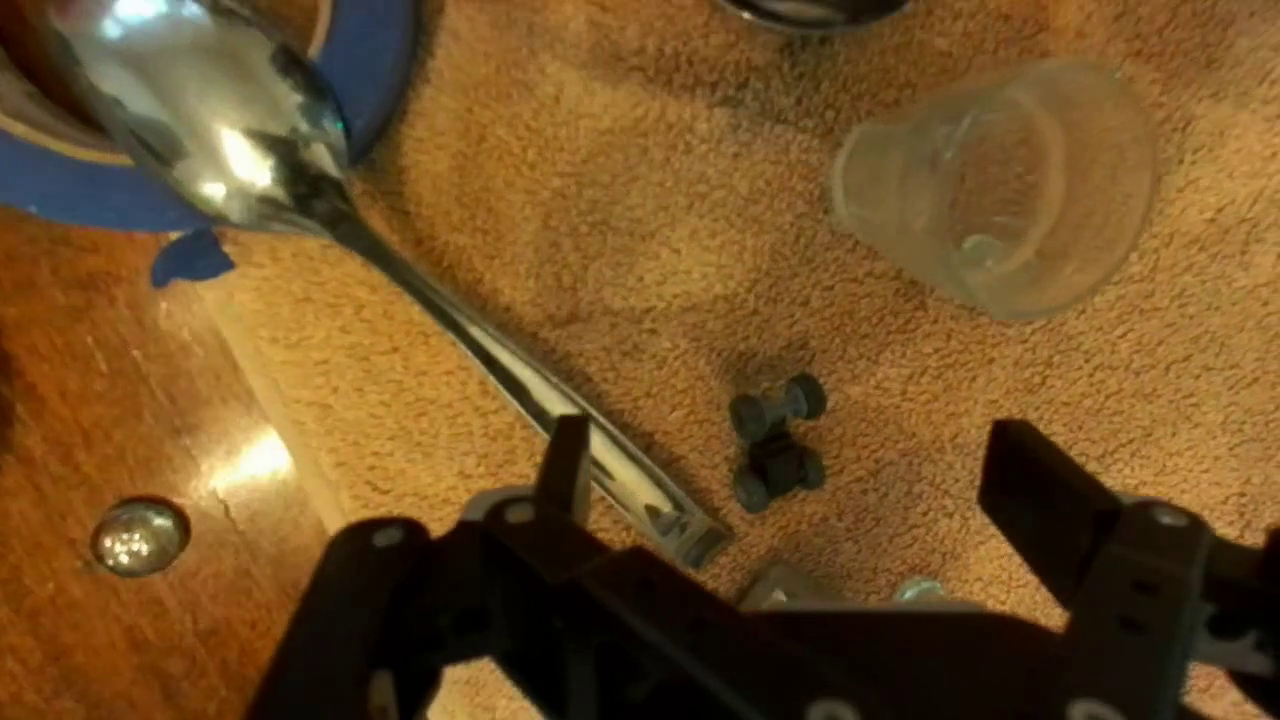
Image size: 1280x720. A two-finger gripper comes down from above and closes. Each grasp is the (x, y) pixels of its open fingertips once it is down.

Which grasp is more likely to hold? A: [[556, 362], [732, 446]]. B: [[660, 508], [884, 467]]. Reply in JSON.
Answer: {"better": "B", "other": "finger_hits_object"}

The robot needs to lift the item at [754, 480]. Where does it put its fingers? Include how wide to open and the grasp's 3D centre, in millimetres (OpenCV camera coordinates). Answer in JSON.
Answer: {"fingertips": [[689, 452], [850, 420]], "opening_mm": 49, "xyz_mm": [36, 21, 212]}

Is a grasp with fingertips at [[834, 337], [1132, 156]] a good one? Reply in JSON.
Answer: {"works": true}

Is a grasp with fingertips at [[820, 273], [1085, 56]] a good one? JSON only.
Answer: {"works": true}

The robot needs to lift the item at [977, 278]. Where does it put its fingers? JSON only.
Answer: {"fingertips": [[935, 339], [997, 20]]}

